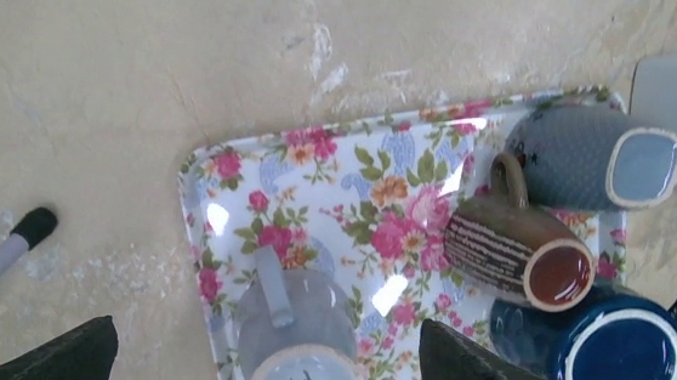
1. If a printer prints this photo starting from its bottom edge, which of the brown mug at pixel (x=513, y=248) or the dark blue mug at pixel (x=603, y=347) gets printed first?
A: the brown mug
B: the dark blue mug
B
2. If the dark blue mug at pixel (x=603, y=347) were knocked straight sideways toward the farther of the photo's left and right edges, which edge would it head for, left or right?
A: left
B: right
A
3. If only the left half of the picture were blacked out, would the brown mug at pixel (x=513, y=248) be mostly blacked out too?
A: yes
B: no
B
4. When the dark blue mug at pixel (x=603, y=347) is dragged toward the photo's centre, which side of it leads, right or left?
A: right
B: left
B
